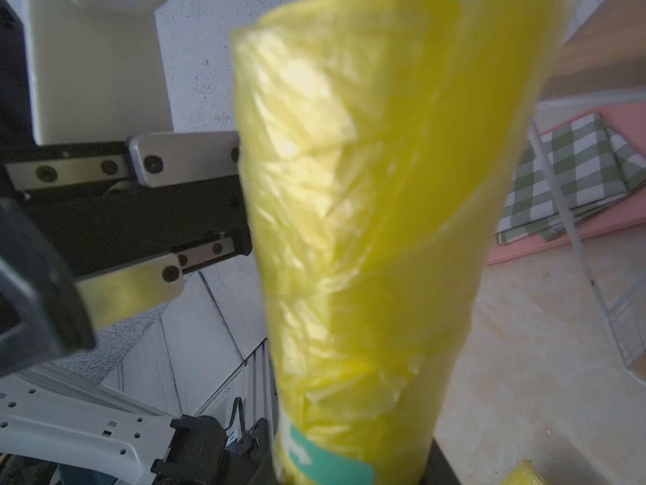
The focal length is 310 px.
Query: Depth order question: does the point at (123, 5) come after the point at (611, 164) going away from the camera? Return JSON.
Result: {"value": false}
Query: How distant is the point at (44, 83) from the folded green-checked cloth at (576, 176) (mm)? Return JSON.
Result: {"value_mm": 455}
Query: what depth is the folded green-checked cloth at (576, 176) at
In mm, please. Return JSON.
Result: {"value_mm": 342}
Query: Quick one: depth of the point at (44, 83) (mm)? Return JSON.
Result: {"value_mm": 120}
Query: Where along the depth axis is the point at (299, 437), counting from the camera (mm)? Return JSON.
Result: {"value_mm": 62}
